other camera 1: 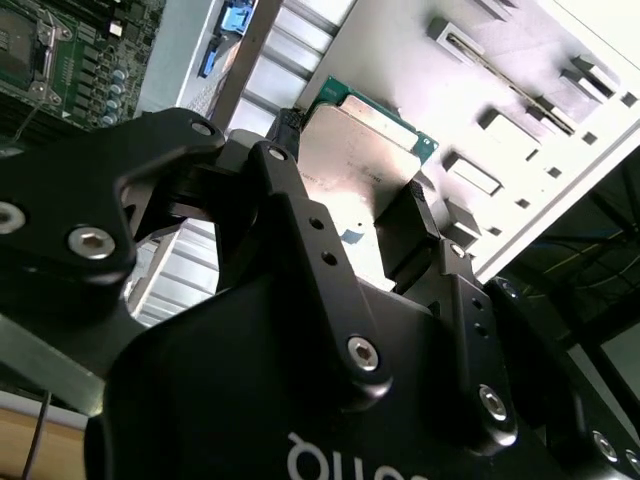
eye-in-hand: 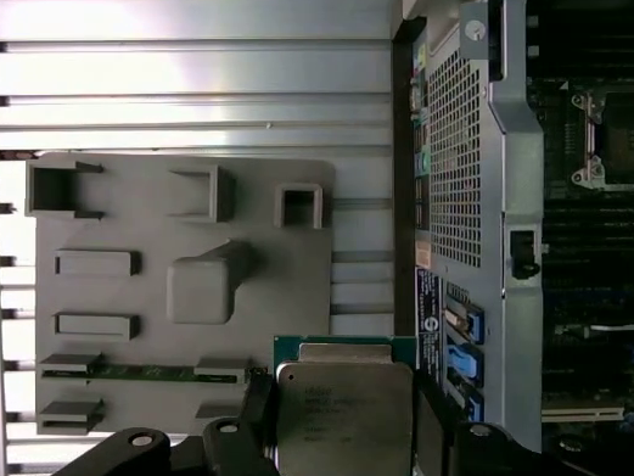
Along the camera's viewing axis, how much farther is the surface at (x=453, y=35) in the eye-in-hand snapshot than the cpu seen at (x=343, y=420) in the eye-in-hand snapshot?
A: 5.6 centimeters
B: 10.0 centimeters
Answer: B
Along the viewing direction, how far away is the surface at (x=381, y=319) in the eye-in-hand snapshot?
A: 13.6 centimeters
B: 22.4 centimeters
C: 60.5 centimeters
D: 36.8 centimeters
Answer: D
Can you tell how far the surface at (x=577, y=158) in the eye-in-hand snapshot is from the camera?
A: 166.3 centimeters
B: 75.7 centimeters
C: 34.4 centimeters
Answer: C
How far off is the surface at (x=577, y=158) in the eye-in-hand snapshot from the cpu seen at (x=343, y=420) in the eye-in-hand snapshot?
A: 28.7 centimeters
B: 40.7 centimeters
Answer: A
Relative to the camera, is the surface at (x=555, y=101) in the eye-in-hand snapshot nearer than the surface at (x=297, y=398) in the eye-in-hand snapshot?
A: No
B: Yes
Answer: A
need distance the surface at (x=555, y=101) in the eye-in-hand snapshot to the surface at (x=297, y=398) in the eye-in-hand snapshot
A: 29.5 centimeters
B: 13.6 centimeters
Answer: A
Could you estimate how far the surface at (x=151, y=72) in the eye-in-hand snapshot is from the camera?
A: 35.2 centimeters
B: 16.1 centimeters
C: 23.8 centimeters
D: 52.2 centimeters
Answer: A
